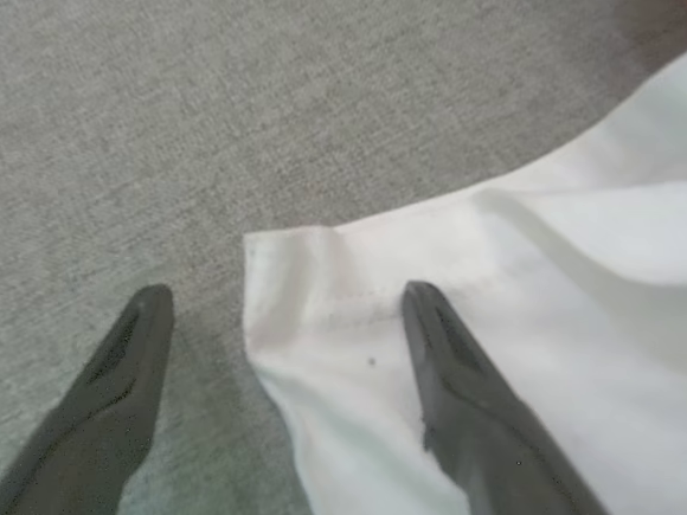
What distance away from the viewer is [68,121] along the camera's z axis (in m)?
0.135

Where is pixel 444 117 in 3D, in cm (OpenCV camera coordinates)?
(2.2, -3.0, 12.8)

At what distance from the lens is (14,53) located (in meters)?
0.145

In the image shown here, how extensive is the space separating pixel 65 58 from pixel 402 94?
87mm

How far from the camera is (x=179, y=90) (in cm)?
13.5

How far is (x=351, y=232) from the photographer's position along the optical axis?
0.119m

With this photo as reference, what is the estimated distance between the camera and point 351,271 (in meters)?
0.115

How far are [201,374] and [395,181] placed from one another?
0.185 feet

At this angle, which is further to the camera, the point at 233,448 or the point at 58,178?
the point at 58,178

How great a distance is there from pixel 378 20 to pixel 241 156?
0.155ft

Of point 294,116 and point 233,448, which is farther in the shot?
point 294,116

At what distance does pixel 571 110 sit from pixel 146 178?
0.094 m

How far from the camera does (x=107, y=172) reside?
0.423ft

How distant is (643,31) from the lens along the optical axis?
13.5 centimetres

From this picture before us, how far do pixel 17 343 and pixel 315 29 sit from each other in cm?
9.9

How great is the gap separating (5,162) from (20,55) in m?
0.033

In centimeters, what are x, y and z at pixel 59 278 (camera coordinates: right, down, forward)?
(-6.2, 0.5, 12.1)

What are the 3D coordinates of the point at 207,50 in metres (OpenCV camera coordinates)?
(-0.033, -0.051, 0.139)

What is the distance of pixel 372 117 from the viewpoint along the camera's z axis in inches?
5.08

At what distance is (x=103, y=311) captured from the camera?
11.7 centimetres
